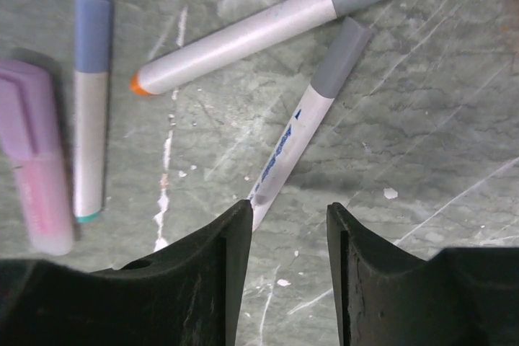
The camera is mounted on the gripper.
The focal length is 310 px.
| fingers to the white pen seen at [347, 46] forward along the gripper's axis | 3.6 centimeters |
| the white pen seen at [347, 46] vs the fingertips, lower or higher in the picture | Higher |
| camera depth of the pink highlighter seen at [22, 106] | 13.8 centimeters |
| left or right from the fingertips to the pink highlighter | Left |
